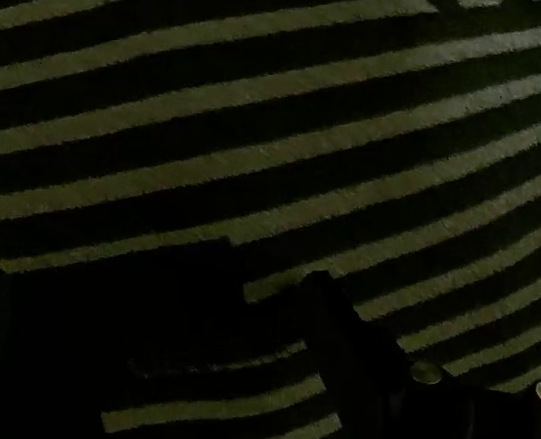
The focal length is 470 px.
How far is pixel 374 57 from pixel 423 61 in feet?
0.06

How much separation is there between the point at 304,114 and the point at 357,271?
0.05 meters

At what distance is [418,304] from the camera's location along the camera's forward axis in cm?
13.7

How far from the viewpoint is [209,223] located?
0.395 feet

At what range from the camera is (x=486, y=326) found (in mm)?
145

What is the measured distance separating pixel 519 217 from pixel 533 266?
2.0cm

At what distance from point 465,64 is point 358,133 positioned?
4.6 centimetres

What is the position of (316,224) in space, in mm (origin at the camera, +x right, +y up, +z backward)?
(13, -2, -127)

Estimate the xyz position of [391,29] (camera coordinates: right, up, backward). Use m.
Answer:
(0.038, 0.053, -0.126)

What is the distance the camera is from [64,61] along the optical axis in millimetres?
107

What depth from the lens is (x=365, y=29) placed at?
0.12 metres

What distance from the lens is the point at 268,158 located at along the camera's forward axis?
0.400ft

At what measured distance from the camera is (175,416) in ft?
0.40

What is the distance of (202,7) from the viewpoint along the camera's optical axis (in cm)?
11.3

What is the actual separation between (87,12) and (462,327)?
148mm

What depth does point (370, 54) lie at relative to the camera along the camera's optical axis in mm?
125

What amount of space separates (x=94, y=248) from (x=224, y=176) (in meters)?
0.04

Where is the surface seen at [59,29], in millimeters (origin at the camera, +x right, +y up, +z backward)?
(-54, 50, -105)
